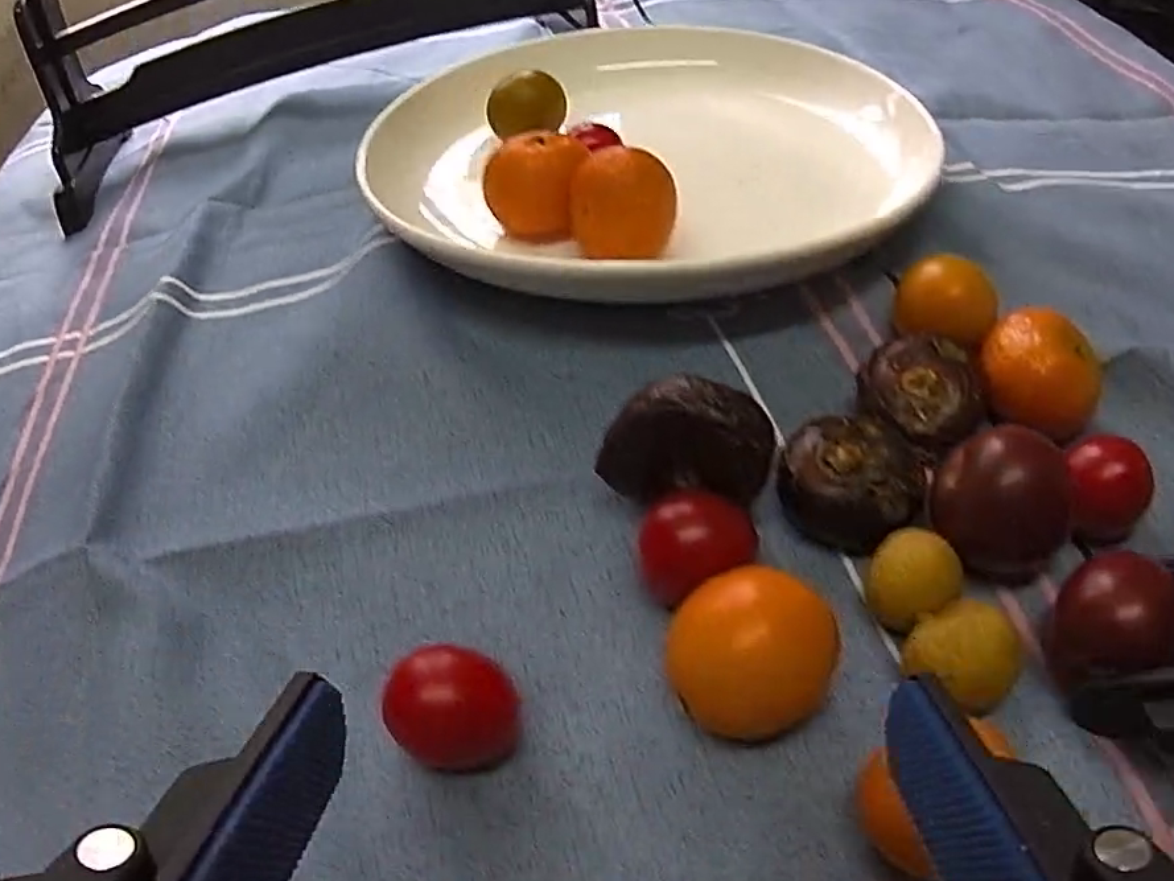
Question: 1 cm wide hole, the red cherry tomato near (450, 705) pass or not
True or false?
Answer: False

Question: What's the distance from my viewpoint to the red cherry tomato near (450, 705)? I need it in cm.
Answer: Approximately 17.0 cm

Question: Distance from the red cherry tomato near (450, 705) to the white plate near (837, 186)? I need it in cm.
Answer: Approximately 27.3 cm

